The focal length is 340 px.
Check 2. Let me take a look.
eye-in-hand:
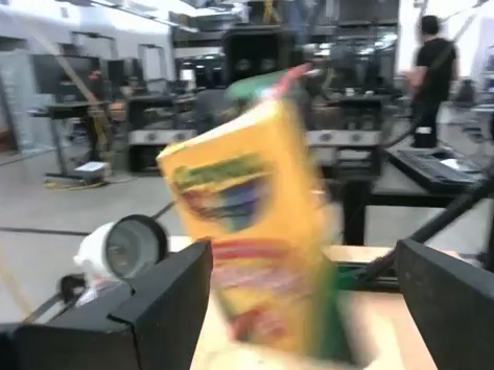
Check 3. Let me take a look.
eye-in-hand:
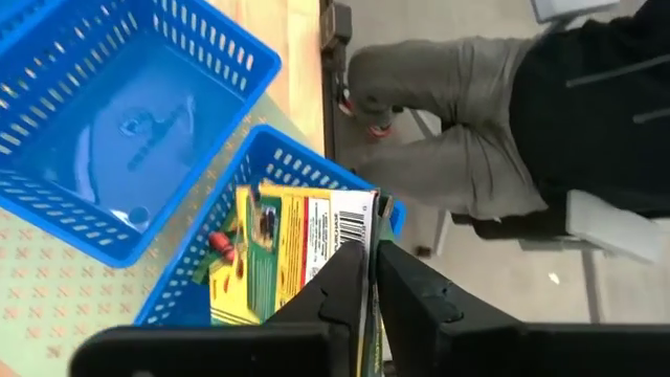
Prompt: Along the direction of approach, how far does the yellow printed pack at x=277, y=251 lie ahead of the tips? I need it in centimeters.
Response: 3.0 cm

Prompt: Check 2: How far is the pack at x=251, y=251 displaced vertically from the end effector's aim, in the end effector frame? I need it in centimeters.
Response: down by 1.4 cm

